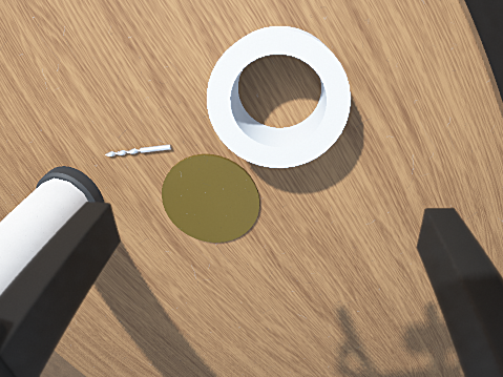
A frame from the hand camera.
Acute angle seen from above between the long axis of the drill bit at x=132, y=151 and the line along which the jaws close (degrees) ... 6
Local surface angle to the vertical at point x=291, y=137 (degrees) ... 0
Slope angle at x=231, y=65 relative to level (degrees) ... 0
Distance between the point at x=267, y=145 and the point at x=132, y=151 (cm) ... 15
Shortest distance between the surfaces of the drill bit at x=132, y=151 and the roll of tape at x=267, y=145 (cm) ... 6
